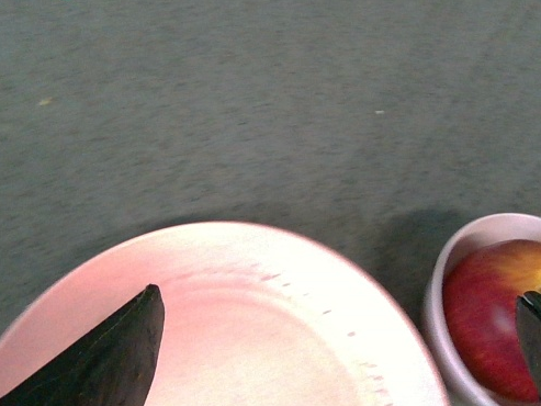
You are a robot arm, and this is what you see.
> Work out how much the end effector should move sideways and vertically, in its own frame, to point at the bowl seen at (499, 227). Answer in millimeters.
The alignment correction needed for the bowl seen at (499, 227) in the gripper's frame is 111 millimeters to the right and 66 millimeters down.
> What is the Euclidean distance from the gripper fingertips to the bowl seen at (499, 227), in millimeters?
Something like 189 millimeters.
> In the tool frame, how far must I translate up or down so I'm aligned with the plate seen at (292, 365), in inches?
The gripper's vertical error to the plate seen at (292, 365), expressed in its own frame, is 4.8 inches down.
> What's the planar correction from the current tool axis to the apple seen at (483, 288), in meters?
It's 0.087 meters to the right and 0.075 meters down in the gripper's frame.
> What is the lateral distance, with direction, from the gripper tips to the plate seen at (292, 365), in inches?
About 0.4 inches to the left, I think.
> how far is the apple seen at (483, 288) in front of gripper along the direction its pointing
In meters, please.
About 0.096 meters, forward only.
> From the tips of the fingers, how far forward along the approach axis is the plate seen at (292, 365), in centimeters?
That'd be 8.7 centimeters.
